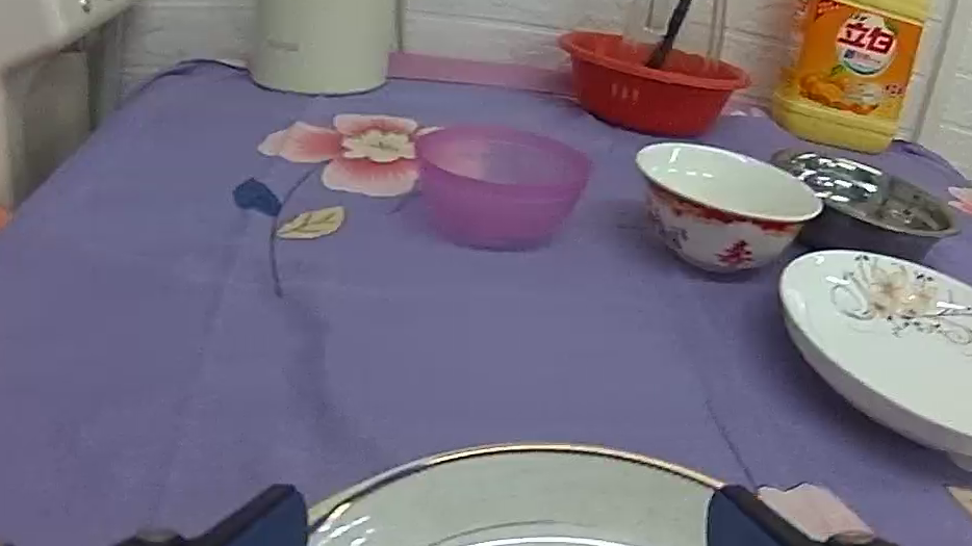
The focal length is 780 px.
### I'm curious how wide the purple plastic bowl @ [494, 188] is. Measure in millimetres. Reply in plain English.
A grasp on the purple plastic bowl @ [494, 188] requires a jaw opening of about 87 millimetres.

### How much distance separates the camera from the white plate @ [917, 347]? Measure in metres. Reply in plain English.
Seen from the camera, the white plate @ [917, 347] lies at a depth of 0.39 metres.

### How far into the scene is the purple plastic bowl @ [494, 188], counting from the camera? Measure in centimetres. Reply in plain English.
The z-distance from the camera to the purple plastic bowl @ [494, 188] is 39 centimetres.

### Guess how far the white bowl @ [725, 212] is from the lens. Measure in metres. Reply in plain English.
The white bowl @ [725, 212] lies at roughly 0.39 metres from the camera.

